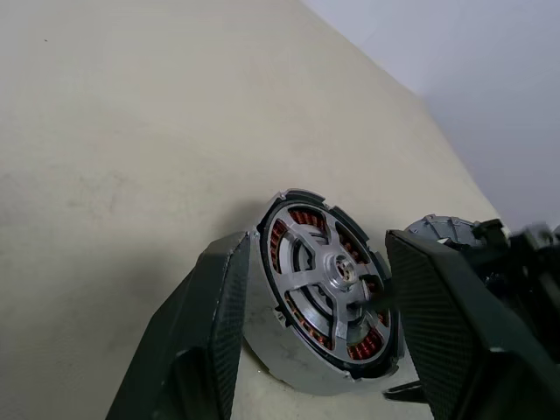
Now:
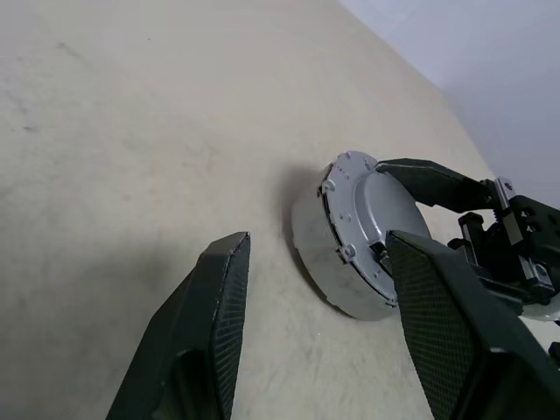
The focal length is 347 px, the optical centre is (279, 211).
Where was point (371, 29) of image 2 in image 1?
[342, 34]
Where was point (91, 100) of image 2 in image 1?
out of view
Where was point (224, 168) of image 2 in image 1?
[151, 195]
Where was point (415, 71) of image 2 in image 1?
[388, 77]
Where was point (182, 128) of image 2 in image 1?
[96, 147]
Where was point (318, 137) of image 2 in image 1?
[276, 152]
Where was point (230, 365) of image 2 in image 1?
on the gripper
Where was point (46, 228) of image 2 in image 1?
out of view
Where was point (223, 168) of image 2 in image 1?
[150, 195]
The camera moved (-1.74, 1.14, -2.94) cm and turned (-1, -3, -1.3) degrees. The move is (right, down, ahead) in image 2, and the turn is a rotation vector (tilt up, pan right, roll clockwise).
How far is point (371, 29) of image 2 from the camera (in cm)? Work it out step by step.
In image 1: (342, 34)
Lens distortion: small
Corrected for the turn = (342, 34) rotated by (1, 3, 1.3) degrees = (366, 26)
Parallax in x = 366 − 371 = -5 px, too small to triangulate
Depth ≈ 63.3 cm
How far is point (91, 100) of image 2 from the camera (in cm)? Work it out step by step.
In image 1: out of view, so can't triangulate
Depth ≈ 13.8 cm
